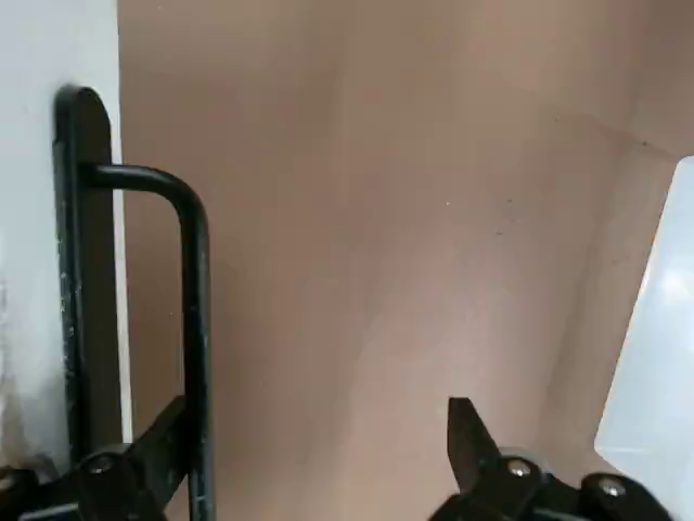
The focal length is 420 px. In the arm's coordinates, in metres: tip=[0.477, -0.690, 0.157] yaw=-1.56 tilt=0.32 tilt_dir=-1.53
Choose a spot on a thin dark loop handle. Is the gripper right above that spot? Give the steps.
Thin dark loop handle: pixel (100, 176)
Going straight down, the gripper lands at: (273, 313)
Offset right in the image ~ -0.067 m
Offset up in the image ~ 0.080 m
Image right, in the arm's axes = (cos(yaw), sin(yaw)) = (cos(-1.56), sin(-1.56)) = (0.011, -1.000)
Image up, in the arm's axes = (-sin(yaw), cos(yaw)) = (1.000, 0.011)
Move = offset right * image right + offset up * image up = -0.067 * (0.011, -1.000) + 0.080 * (1.000, 0.011) = (0.079, 0.068) m
Goal = tip + move = (0.477, -0.690) + (0.079, 0.068) = (0.556, -0.622) m
Length of the move = sqrt(0.079**2 + 0.068**2) = 0.104 m
Lined up (within 0.02 m)? 0.104 >= 0.02, so no
